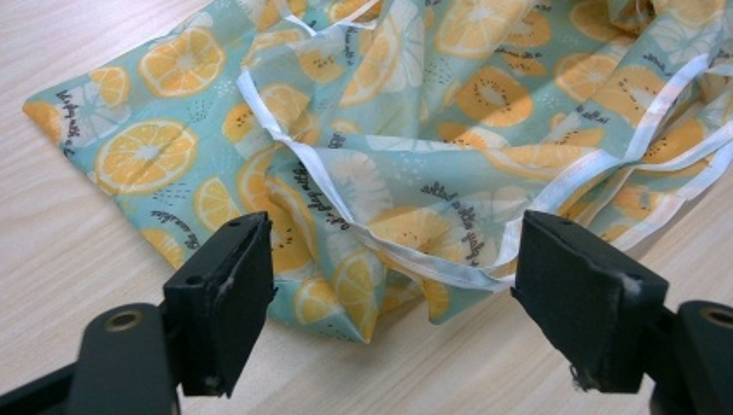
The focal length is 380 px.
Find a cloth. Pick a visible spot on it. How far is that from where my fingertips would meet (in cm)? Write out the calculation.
Where the fingertips would meet: pixel (398, 232), depth ≈ 11.4 cm
Cloth: pixel (389, 120), depth ≈ 17.7 cm
Forward = object depth - fingertip depth = 17.7 - 11.4 = 6.3 cm
Right of the fingertips ≈ 0.1 cm
Down from the fingertips ≈ -4.9 cm
Distance = sqrt(forward^2 + right^2 + down^2) = sqrt(6.3^2 + 0.1^2 + (-4.9)^2) = 8.0 cm
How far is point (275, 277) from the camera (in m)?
0.17
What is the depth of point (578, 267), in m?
0.07
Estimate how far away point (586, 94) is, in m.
0.23
